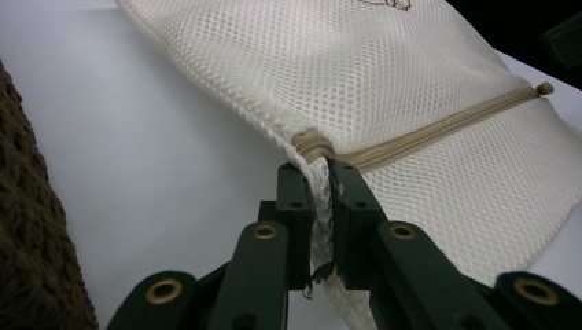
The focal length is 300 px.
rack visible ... false
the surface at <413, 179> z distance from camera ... 0.155 meters
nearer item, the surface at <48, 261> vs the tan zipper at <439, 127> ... the surface at <48, 261>
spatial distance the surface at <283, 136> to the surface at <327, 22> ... 0.126 meters
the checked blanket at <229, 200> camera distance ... checked blanket not found
